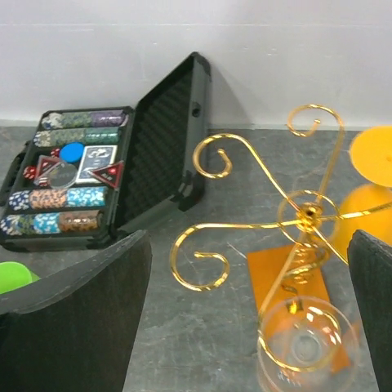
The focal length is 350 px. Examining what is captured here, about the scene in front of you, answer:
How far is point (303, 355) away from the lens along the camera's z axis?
0.23m

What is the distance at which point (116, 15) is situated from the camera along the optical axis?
2.208 feet

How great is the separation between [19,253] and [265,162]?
1.682 ft

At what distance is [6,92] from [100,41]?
0.980 feet

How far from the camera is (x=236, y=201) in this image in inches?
27.82

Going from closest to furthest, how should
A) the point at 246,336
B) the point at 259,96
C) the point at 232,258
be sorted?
the point at 246,336
the point at 232,258
the point at 259,96

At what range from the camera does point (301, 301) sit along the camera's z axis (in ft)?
0.83

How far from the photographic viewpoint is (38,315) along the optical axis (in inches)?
3.03

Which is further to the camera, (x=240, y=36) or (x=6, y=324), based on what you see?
(x=240, y=36)

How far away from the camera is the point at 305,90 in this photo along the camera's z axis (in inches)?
28.58

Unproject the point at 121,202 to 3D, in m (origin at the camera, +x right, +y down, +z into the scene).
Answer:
(-0.133, 0.013, 0.686)

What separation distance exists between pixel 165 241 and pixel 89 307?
59.1 cm

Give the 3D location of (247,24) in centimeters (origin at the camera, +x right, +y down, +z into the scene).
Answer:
(9.6, -31.2, 63.4)

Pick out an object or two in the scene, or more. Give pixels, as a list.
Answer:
- clear glass [307,347]

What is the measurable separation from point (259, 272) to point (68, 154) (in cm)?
45.7

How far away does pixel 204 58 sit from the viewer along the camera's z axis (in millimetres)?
703

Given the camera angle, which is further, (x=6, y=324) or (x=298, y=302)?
(x=298, y=302)

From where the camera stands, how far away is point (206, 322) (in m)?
0.59
